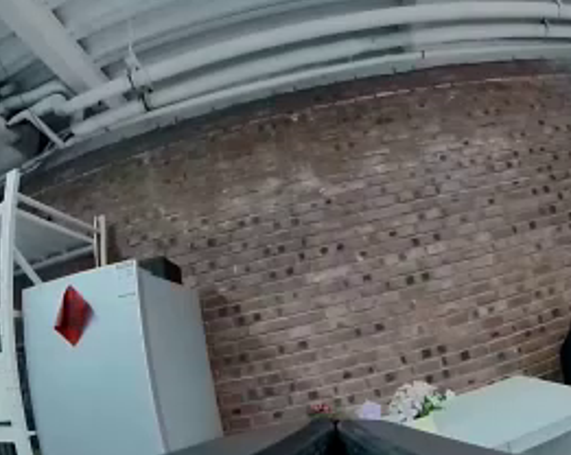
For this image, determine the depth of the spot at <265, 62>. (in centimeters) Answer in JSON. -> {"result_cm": 167}
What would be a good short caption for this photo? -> Brick-walled room with overhead pipes
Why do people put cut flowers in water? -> Water keeps the cut stems hydrated so the flowers stay fresh longer.
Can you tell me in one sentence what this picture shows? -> It shows a wide, tilted view of a room with a brown brick wall, white pipes overhead, a tall pale cabinet-like unit and some flowers near the bottom.
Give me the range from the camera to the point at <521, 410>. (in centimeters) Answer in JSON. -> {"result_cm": 86}
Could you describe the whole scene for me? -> A large brick wall with scattered darker bricks fills most of the view, below a pale ceiling lined with pipes. On the left, a tall, pale, boxy unit with a red diamond shape on its front stands next to a white frame. Along the bottom are dark shapes, a bunch of light flowers with green leaves and a pale, flat-topped surface.
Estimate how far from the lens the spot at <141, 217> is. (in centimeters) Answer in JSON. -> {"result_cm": 181}
